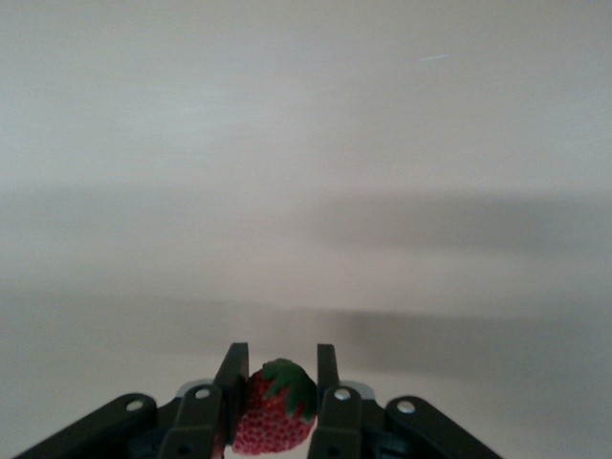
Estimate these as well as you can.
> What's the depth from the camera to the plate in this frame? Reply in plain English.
This photo doesn't show any plate.
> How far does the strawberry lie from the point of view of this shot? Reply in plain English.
5.1 inches.
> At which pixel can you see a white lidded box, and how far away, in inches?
There isn't a white lidded box in this view.
